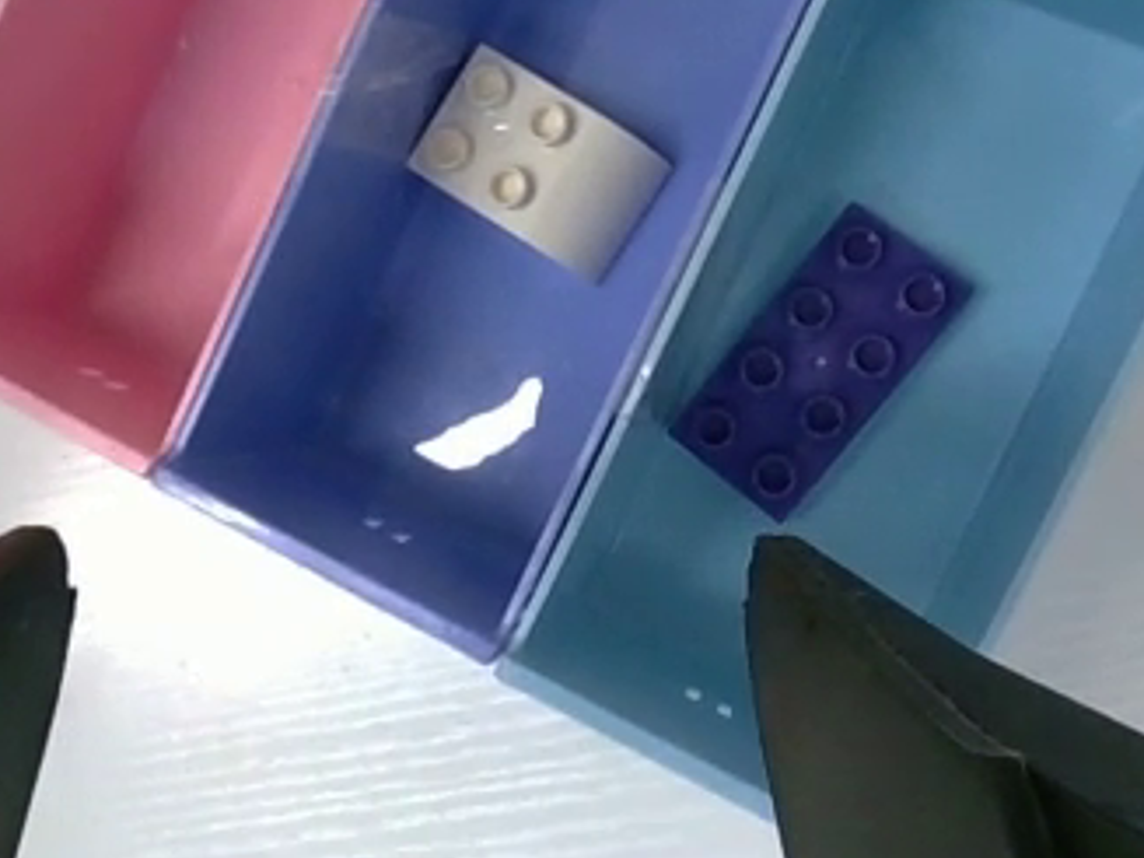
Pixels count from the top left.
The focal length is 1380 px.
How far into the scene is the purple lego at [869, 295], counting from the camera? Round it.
29 cm
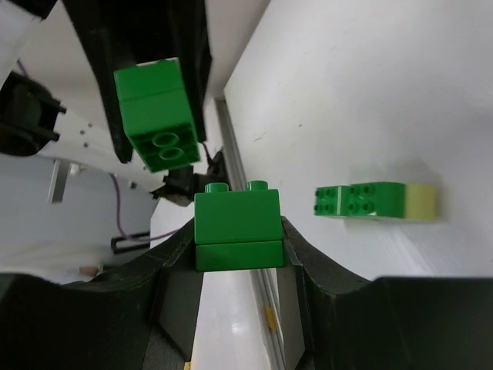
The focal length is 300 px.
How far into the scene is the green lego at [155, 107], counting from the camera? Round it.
15 cm
